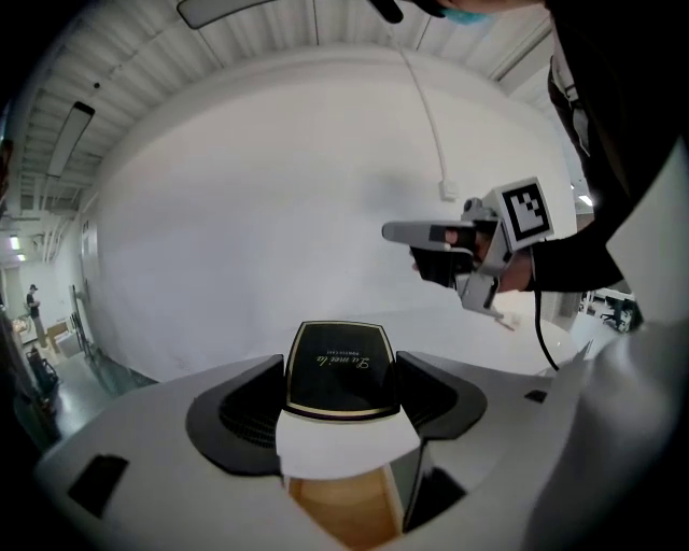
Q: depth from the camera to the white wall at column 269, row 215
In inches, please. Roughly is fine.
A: 26 inches
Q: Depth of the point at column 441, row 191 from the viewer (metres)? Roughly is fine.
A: 0.65 metres
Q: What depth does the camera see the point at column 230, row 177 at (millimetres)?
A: 631 millimetres
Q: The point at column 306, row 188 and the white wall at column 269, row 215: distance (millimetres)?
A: 202 millimetres
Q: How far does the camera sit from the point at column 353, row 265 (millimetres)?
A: 713 millimetres
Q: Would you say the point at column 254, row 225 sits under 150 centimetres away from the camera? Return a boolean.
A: true
